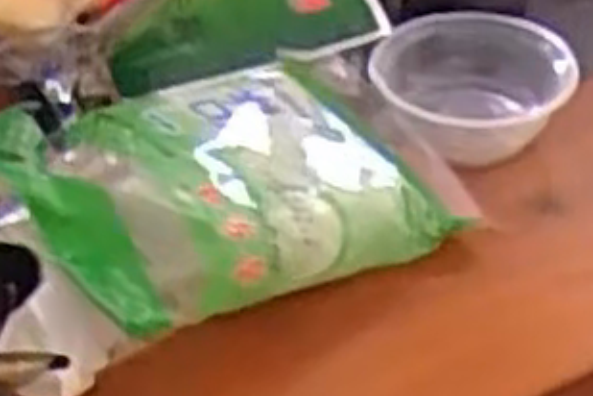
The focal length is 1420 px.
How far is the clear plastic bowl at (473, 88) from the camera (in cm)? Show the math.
Opposite edges: (369, 77), (579, 77)
Actual size ≈ 12.4 cm
Size in the image = 579 − 369 = 210 px
Distance from the camera = focal length × actual size ÷ size in the image = 1420 × 12.4 ÷ 210 = 83.8 cm
